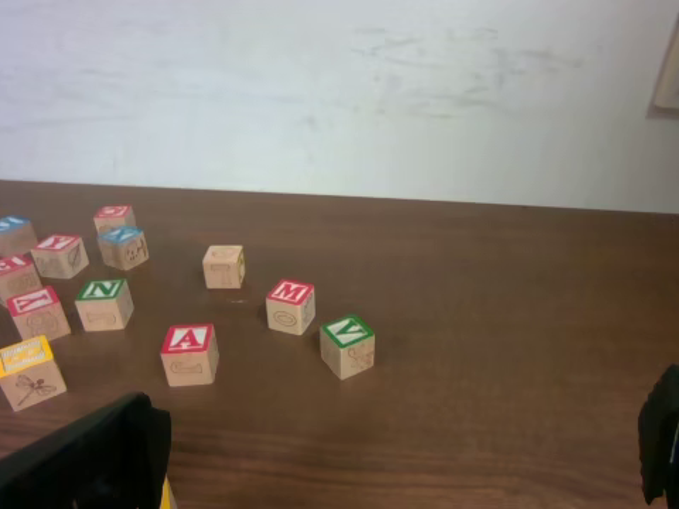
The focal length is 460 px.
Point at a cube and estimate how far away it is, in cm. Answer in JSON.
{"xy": [27, 373], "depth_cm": 28.9}
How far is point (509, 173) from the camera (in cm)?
60.6
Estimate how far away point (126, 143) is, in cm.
59.2
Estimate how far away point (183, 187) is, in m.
0.623
